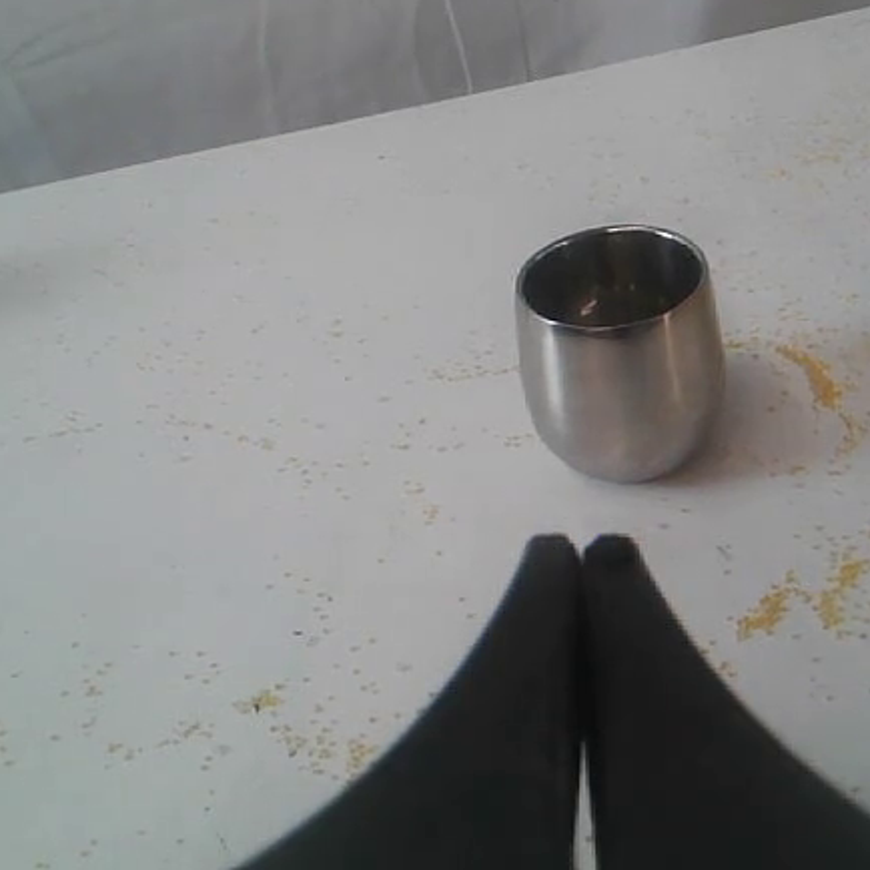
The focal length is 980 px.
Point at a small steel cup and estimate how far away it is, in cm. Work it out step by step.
Position in the image: (616, 307)
Edge pixels: (598, 230), (643, 480)
Apparent size = sqrt((643 - 598)^2 + (480 - 230)^2) = 254 px
Actual size: about 9.1 cm
Distance = focal length * actual size / apparent size = 980 * 9.1 / 254 = 35.1 cm
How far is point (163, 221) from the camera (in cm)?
58.4
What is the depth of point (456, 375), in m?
0.422
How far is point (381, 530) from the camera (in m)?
0.351
